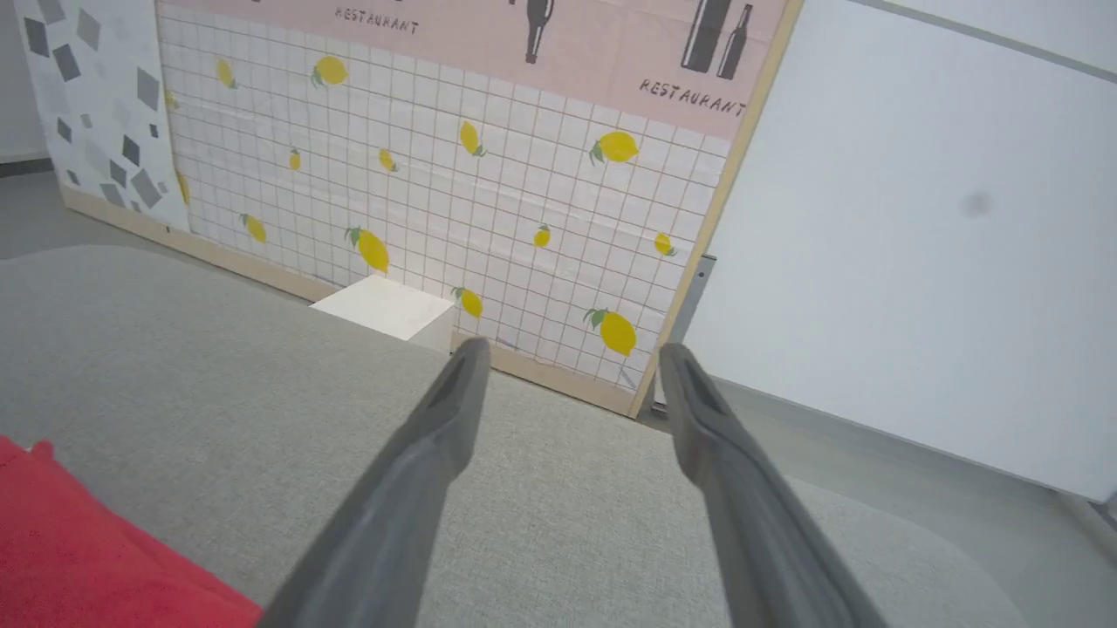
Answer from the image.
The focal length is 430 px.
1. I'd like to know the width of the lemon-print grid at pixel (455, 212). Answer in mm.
About 474 millimetres.
